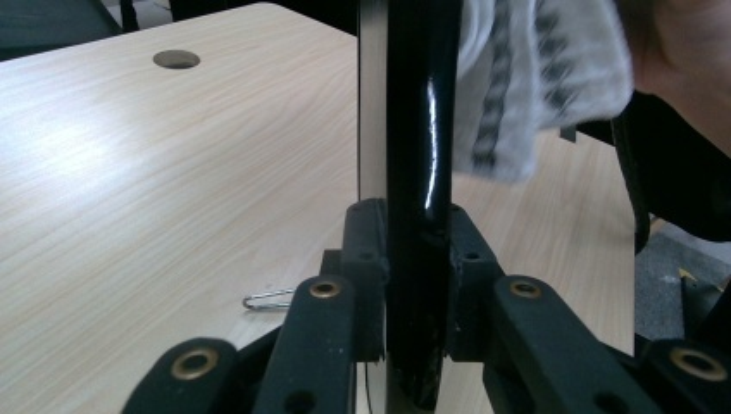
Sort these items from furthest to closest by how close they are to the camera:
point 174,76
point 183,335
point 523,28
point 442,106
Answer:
point 174,76, point 183,335, point 523,28, point 442,106

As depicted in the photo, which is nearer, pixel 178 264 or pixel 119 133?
pixel 178 264

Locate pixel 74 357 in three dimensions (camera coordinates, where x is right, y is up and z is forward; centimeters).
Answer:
(-15.3, -7.9, 19.5)

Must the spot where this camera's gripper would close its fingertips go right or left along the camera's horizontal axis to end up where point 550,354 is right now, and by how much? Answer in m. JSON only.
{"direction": "right", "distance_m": 0.018}

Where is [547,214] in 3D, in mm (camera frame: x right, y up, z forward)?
(172, -7, 353)

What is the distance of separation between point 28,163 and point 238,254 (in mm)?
182

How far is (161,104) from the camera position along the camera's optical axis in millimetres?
364

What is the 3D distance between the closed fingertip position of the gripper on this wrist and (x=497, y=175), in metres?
0.046

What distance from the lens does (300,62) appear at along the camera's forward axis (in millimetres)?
481

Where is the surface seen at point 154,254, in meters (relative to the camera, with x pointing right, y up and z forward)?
(-0.140, -0.031, 0.247)

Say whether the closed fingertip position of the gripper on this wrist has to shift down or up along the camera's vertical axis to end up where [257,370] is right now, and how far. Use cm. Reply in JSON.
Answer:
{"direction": "down", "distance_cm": 2.1}

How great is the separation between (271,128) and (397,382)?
0.325m

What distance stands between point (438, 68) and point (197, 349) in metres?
0.065

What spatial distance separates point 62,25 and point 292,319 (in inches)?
46.54

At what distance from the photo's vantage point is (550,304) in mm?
67

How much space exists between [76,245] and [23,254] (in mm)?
27

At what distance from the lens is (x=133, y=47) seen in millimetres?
432

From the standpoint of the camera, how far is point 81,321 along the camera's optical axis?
0.209m

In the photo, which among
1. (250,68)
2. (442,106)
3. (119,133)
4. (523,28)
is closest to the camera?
(442,106)

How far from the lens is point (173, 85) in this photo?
0.391 metres

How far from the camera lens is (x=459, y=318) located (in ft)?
0.259

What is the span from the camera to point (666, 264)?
1257mm

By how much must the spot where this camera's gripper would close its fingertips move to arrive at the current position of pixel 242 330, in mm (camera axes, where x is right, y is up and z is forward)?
(-83, -66, 108)

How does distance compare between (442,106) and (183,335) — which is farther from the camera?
(183,335)

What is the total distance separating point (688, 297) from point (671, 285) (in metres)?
0.052

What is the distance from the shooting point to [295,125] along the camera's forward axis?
381mm

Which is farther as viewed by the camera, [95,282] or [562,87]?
[95,282]
